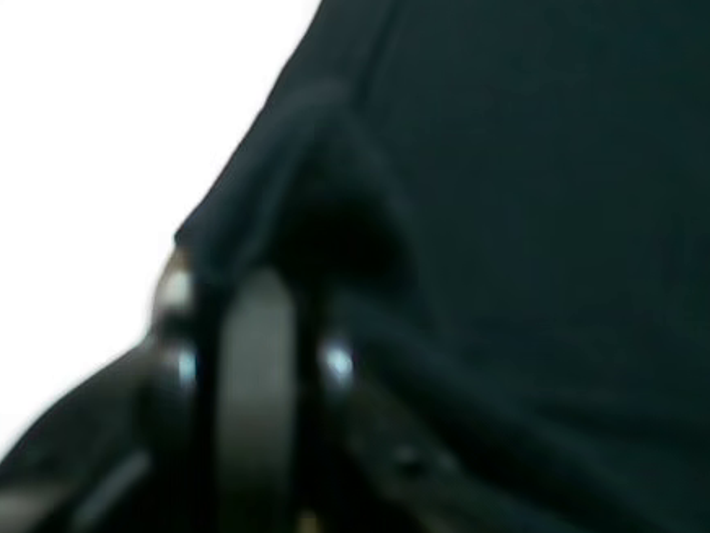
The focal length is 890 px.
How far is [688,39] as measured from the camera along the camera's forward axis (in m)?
0.324

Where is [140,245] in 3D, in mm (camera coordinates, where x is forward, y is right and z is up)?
(225, -55, 5)

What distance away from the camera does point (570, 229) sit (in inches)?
10.52

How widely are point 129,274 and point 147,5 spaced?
8.7 centimetres

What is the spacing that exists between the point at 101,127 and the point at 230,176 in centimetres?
3.7

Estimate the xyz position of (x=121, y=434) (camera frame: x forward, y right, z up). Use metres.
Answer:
(0.088, -0.024, -0.017)

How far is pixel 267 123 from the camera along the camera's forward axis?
25.2 centimetres

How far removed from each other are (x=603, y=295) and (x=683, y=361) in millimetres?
27

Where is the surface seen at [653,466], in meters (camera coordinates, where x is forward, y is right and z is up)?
(0.234, 0.075, -0.052)

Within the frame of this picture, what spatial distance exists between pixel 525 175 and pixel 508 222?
0.020 metres

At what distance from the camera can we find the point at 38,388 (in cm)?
20.0

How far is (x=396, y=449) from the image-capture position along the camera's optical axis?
9.0 cm

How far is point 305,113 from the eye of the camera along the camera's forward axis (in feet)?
0.838

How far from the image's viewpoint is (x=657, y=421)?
24.0 cm

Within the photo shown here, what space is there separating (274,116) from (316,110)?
0.012m

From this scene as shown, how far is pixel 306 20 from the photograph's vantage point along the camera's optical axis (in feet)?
0.909

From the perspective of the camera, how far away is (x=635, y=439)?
23.6 cm
